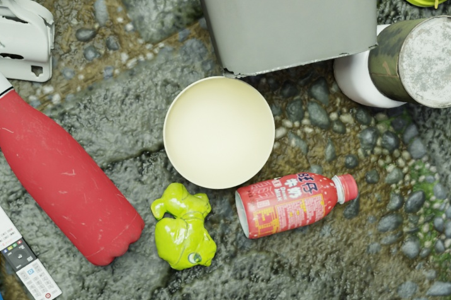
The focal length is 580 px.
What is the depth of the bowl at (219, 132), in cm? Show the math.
Endpoints: (162, 132), (275, 132)
Real size ≈ 12.4 cm
Apparent size = 275 − 162 = 113 px
Depth = focal length × real size ÷ apparent size = 580 × 12.4 ÷ 113 = 63.6 cm
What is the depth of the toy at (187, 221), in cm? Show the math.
Endpoints: (179, 183), (179, 270)
Real size ≈ 10.0 cm
Apparent size = 270 − 183 = 87 px
Depth = focal length × real size ÷ apparent size = 580 × 10.0 ÷ 87 = 66.7 cm
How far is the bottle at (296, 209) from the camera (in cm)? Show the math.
Endpoints: (238, 216), (357, 185)
Real size ≈ 14.3 cm
Apparent size = √((357 − 238)² + (216 − 185)²) = 123 px
Depth = focal length × real size ÷ apparent size = 580 × 14.3 ÷ 123 = 67.4 cm
